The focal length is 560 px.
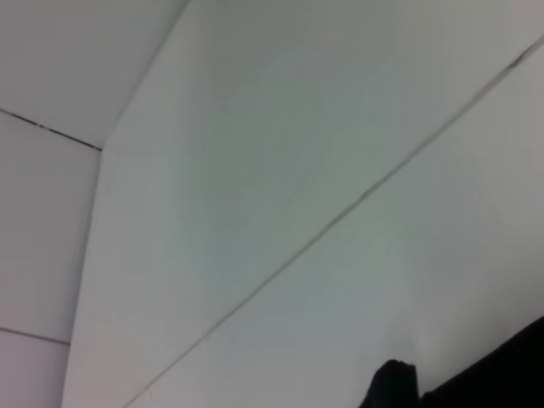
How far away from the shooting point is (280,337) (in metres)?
0.377

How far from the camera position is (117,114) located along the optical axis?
1035 mm

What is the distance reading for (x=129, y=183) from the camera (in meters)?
0.850

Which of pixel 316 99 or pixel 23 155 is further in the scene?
pixel 23 155

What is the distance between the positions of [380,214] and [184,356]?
25.1 centimetres

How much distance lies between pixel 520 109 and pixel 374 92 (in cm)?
12.1

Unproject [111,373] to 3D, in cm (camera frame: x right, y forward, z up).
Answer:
(-18.3, 64.1, -19.3)

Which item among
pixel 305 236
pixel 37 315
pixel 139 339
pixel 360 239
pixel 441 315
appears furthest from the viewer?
pixel 37 315

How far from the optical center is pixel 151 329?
58.1 cm

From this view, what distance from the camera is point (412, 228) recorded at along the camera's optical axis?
30.3cm

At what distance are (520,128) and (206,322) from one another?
307 mm

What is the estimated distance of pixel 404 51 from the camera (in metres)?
0.363

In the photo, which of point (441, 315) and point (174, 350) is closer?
point (441, 315)

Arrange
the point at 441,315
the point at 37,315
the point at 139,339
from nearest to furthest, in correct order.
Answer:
the point at 441,315, the point at 139,339, the point at 37,315

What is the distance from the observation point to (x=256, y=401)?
0.377 m

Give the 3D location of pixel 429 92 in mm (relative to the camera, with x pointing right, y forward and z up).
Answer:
(92, 328, 65)

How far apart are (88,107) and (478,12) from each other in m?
0.834

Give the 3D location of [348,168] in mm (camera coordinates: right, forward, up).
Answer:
(51, 372, 24)

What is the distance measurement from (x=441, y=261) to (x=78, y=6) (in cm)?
78.6

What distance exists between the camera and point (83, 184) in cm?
102.1

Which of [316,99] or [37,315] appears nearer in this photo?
[316,99]

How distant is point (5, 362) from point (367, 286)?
65.7cm

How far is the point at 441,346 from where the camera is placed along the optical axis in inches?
10.32
